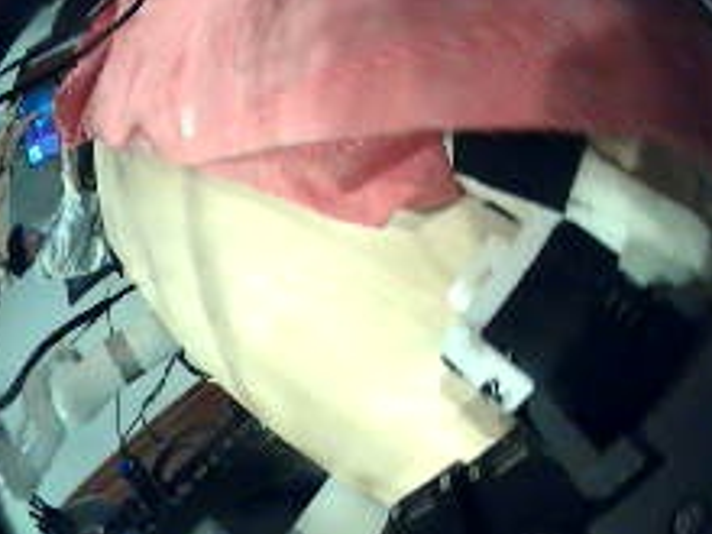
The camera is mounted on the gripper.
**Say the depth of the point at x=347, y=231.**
86 millimetres

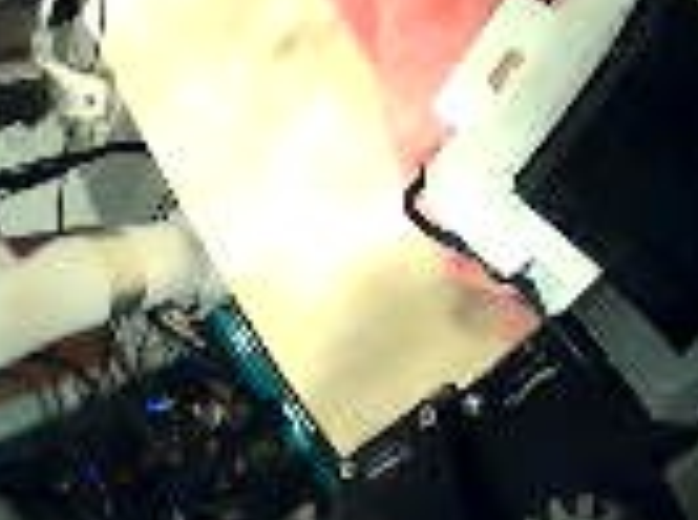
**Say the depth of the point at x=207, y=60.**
369 millimetres

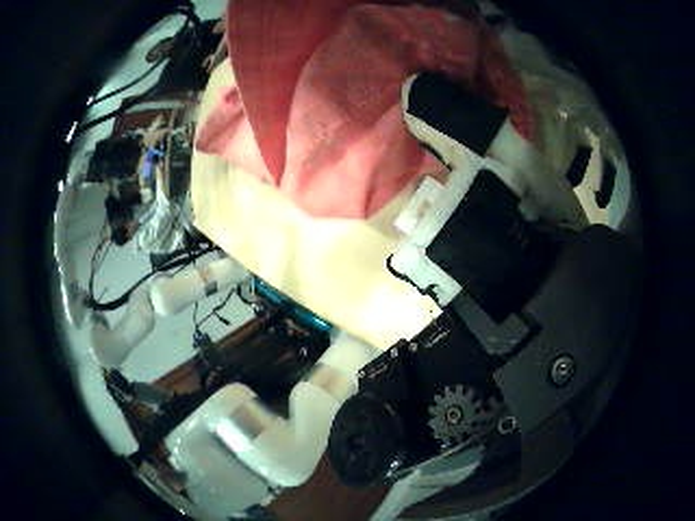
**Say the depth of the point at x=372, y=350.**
301 millimetres

